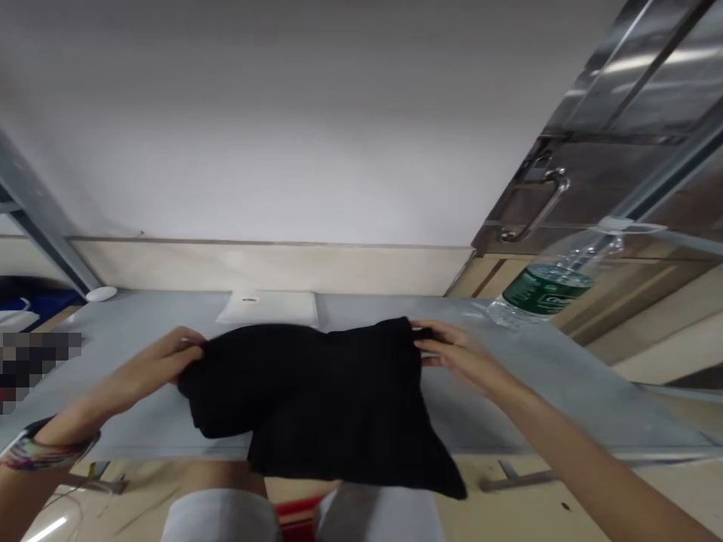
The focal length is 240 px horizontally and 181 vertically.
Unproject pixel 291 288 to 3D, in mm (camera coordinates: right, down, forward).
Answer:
(-185, 60, 595)

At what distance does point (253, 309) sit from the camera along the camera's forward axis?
0.491 meters

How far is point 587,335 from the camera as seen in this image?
4.165 feet

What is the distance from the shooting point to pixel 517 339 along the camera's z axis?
65.9cm

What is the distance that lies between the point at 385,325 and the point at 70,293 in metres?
0.754

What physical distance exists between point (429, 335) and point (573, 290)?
0.334 metres

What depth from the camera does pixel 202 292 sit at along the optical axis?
21.17 inches

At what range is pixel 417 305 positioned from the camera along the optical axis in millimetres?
662

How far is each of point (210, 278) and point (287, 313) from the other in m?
0.234

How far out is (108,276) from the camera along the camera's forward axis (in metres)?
0.452

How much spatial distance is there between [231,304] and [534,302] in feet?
2.099

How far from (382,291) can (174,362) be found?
0.518 m

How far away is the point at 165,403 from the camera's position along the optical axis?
0.277m

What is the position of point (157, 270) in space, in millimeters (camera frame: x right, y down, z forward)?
(-489, -3, 476)

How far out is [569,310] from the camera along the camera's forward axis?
1.140 metres

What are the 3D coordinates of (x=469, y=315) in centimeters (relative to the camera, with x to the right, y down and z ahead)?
(25.2, 14.5, 65.8)

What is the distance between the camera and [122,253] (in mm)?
435
